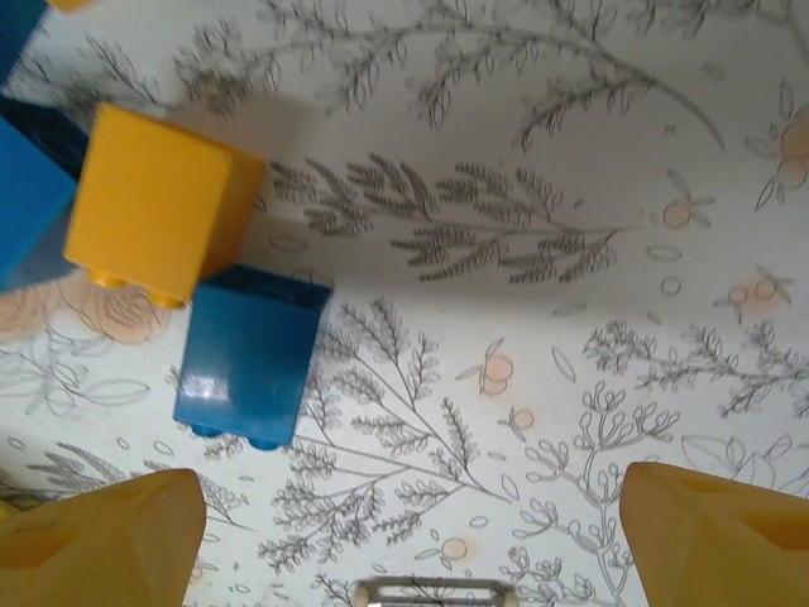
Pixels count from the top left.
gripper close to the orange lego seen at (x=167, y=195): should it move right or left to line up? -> left
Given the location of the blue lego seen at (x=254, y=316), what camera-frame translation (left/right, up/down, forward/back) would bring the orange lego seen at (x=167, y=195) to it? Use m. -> right: 0.019 / down: 0.029 / forward: 0.007
